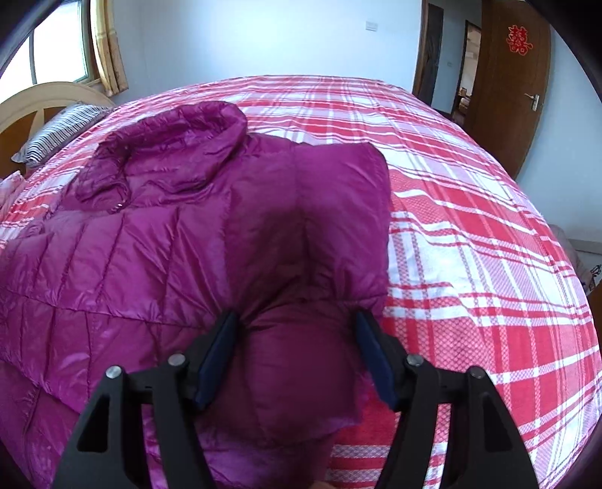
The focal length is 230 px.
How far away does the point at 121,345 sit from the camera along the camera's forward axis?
100 millimetres

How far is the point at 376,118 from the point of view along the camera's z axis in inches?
14.56

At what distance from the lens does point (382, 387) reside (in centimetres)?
6.9

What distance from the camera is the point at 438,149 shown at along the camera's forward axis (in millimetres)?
293

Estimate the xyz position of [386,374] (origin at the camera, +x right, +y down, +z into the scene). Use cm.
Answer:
(3.2, 4.1, 6.8)

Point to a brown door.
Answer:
(507, 82)

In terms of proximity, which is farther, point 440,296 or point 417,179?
point 417,179

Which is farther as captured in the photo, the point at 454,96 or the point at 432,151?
the point at 454,96

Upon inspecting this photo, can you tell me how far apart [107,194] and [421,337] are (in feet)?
1.08

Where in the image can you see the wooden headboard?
(41,98)

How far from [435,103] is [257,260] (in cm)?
404.7

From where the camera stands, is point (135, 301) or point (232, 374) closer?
point (232, 374)

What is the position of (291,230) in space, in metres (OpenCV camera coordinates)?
(-0.001, -0.013, 0.120)

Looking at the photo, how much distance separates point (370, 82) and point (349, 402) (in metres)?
1.05

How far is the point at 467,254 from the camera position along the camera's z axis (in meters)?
0.15

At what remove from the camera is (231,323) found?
0.325ft

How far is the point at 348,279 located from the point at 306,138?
242 mm

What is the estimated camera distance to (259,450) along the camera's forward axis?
0.07m

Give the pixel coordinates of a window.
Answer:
(56, 49)

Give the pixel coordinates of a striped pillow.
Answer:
(60, 131)

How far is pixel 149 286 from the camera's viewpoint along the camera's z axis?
0.12 m
